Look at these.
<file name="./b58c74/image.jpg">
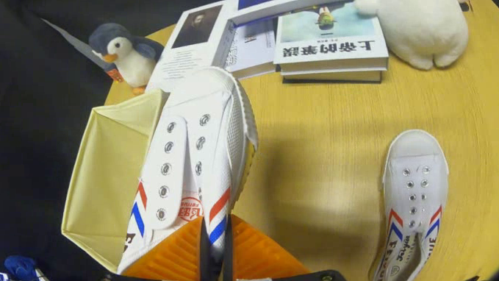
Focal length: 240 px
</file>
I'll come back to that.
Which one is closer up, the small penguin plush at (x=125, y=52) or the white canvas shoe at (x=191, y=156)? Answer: The white canvas shoe
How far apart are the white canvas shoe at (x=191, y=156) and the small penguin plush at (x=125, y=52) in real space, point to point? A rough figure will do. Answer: 46 centimetres
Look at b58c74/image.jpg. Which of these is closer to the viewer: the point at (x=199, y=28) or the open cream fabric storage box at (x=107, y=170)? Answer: The open cream fabric storage box at (x=107, y=170)
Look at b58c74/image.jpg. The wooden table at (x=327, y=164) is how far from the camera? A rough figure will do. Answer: 33 centimetres
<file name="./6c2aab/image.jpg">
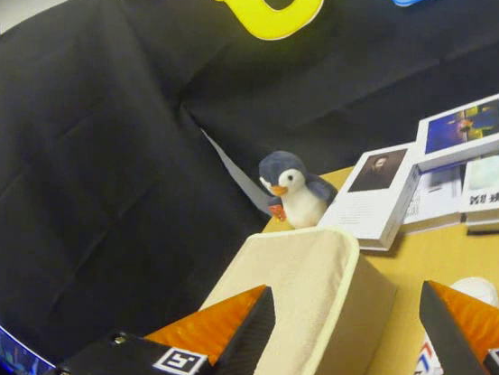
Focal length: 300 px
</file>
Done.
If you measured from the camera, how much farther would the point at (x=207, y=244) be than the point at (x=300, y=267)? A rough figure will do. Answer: 87 centimetres
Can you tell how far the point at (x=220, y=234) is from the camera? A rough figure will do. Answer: 126 centimetres
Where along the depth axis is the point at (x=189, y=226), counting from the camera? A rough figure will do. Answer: 121 centimetres
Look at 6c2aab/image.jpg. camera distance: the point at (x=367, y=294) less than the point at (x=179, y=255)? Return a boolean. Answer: True
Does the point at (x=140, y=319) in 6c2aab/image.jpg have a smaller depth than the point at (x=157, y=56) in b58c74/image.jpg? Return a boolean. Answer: False
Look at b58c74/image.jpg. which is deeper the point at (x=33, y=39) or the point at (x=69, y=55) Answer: The point at (x=69, y=55)
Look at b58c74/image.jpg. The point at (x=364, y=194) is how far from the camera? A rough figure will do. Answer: 29 centimetres
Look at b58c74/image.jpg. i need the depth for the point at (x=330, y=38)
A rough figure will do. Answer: 31 centimetres
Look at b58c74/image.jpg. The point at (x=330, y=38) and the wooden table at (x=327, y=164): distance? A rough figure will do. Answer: 21 centimetres
